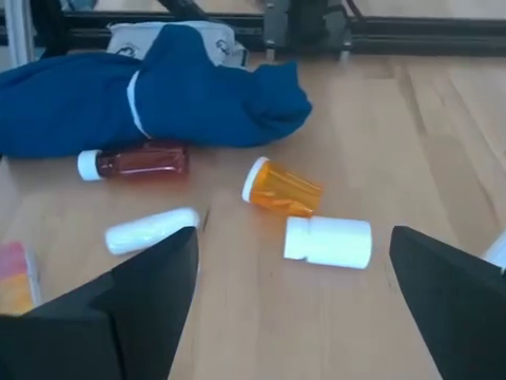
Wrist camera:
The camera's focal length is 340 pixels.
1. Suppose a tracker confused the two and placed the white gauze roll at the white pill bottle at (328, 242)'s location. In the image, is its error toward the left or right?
right
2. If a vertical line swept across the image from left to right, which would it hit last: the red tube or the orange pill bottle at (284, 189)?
the orange pill bottle
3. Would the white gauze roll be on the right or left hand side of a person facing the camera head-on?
right
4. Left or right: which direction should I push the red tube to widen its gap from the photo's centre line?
left
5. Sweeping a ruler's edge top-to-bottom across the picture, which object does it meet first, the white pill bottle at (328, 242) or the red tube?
the red tube
